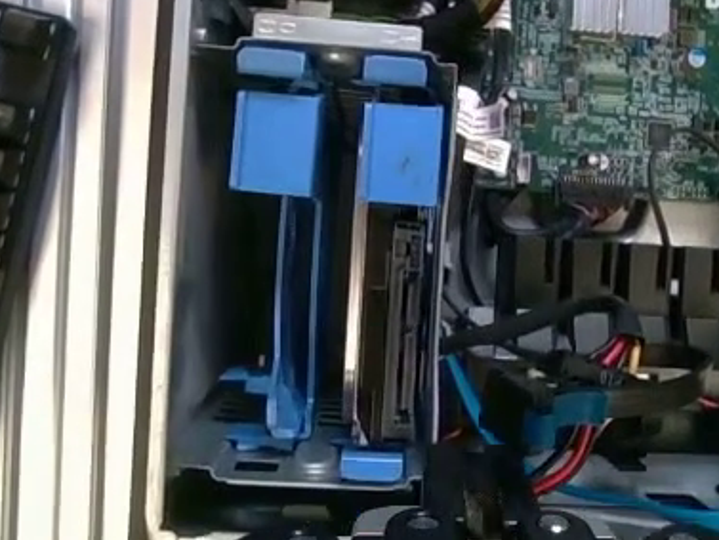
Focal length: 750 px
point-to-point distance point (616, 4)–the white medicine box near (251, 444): not visible
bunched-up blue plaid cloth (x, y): not in the image
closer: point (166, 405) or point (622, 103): point (166, 405)
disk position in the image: (388, 327)
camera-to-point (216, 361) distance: 9.8 inches
